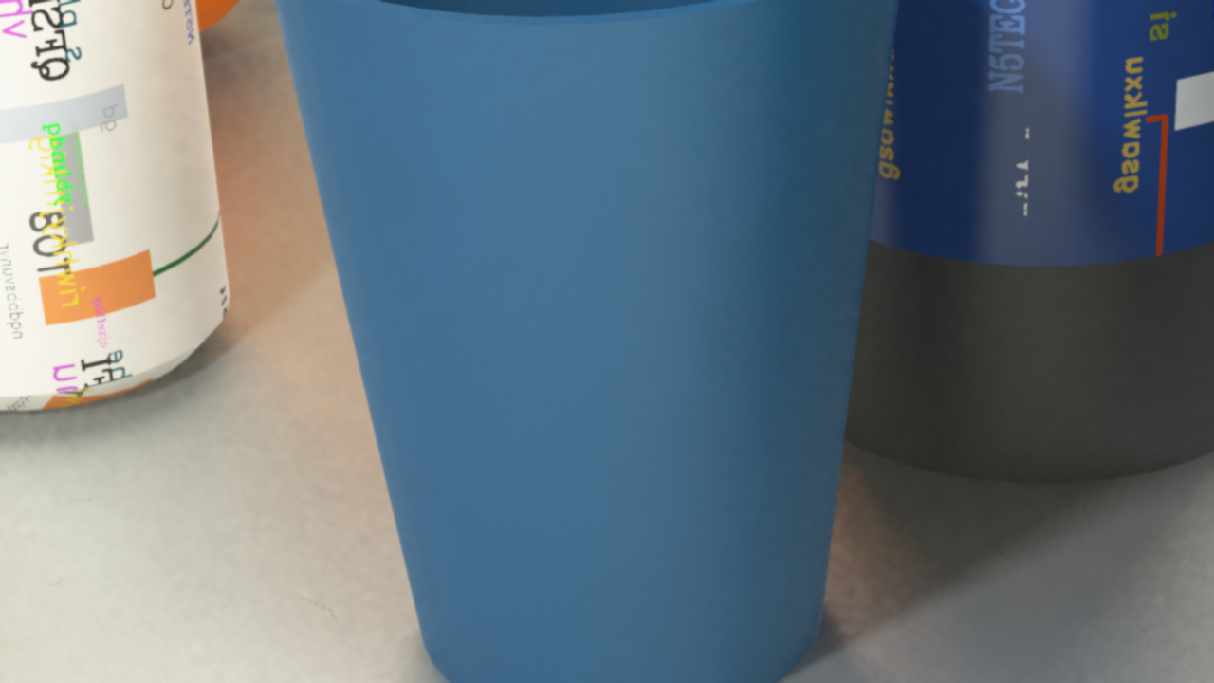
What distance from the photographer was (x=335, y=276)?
551mm

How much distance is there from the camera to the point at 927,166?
17.46 inches

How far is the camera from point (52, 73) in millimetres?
472

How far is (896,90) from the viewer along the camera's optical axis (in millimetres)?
441

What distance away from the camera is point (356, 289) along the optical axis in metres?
0.39

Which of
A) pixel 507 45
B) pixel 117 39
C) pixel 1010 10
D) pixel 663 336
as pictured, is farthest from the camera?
pixel 117 39

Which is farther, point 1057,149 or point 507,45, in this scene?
point 1057,149

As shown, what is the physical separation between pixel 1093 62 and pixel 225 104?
267mm

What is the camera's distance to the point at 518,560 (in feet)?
1.28

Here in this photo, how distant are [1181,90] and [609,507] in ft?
0.40

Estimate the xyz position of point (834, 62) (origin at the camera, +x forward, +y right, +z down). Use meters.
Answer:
(0.361, 0.030, -0.036)

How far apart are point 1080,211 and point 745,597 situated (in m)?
0.09

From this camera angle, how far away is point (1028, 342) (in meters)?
0.45

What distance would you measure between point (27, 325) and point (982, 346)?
16.9 cm

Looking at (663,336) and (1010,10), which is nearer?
(663,336)

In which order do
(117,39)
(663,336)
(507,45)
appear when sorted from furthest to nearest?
(117,39) > (663,336) > (507,45)

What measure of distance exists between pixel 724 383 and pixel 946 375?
9.3 cm

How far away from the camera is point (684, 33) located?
344 millimetres

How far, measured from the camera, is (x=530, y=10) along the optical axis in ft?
1.40

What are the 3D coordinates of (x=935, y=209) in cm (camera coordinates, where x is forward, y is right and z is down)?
(44.6, 5.3, -2.1)

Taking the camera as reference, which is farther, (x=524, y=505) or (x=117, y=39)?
(x=117, y=39)

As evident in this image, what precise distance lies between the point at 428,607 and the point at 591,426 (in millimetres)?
53

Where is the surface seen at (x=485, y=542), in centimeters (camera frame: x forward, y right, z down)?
(39.1, -1.7, 2.8)
